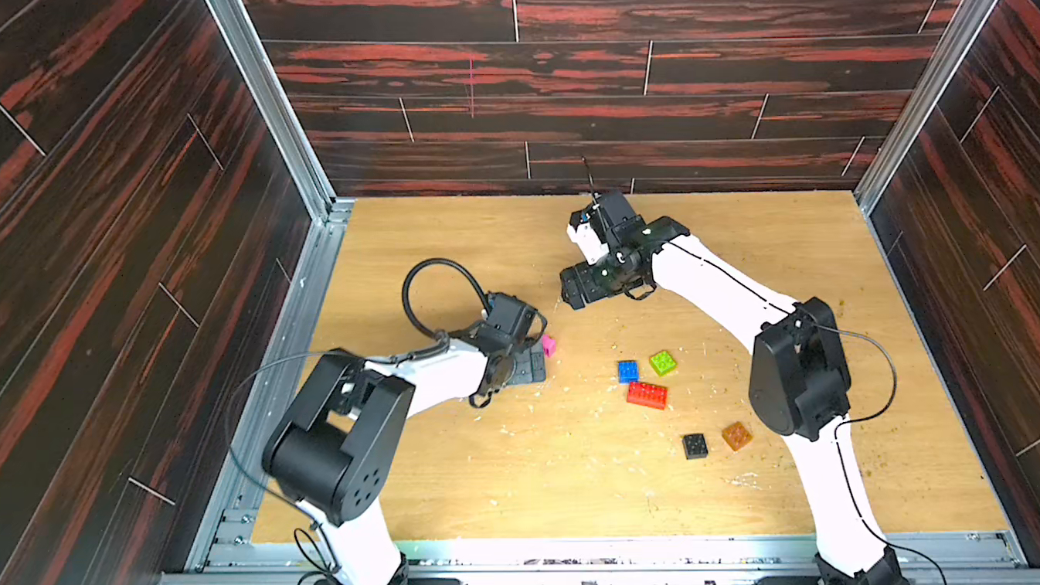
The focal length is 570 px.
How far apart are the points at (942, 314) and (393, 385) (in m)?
0.972
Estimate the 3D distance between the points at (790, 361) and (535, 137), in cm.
71.1
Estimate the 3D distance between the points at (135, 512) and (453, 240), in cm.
66.1
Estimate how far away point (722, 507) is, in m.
0.842
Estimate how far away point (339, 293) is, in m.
1.124
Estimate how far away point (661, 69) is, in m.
0.997
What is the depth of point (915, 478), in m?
0.867
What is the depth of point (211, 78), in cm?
89.1
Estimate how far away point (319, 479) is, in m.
0.473
